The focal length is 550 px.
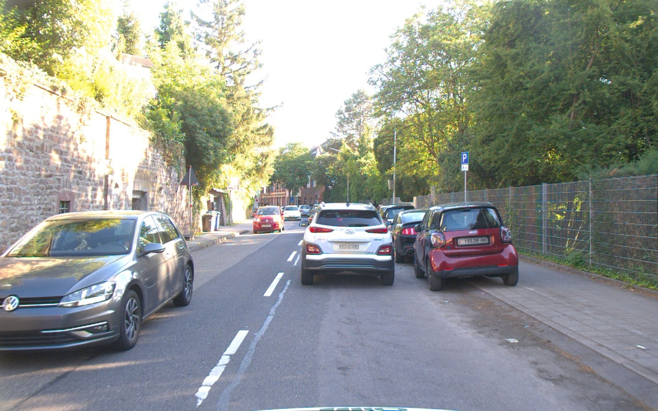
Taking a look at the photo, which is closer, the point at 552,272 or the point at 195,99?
the point at 552,272

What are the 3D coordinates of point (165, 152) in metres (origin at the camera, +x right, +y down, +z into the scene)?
(-6.47, -1.81, 21.15)

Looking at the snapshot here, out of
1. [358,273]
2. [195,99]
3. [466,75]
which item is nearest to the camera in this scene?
[358,273]

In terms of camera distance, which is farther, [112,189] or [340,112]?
[340,112]

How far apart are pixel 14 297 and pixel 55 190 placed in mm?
7810

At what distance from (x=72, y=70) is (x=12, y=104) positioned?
2.76 metres

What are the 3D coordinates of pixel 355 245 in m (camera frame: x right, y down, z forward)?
(0.38, 0.74, 9.93)

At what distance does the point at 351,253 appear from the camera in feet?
32.5

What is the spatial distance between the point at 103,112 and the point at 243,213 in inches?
1551

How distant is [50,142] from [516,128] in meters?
11.8

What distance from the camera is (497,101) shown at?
51.1 ft

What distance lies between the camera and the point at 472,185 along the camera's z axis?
70.5ft

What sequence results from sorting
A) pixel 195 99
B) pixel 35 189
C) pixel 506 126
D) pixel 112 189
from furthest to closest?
pixel 195 99, pixel 506 126, pixel 112 189, pixel 35 189

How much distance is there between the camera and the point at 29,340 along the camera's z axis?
5.16 m

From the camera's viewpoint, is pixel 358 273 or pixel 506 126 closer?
pixel 358 273

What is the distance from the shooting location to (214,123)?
85.3 feet

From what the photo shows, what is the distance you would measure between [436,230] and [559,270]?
3.61 m

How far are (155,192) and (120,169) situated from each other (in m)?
3.75

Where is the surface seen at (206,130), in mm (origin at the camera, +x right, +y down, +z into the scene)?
(-6078, -3254, 26257)

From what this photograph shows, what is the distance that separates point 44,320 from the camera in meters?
5.14

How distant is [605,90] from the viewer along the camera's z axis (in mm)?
13632

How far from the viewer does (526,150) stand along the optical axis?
1867cm

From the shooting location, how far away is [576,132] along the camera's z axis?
14432 mm
